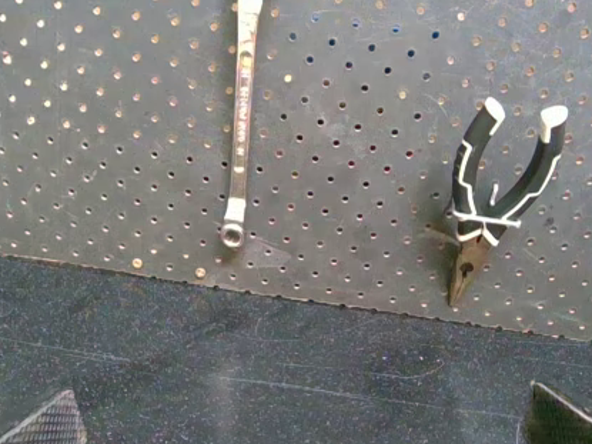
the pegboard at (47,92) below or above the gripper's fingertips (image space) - above
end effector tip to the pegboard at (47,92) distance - 32 cm
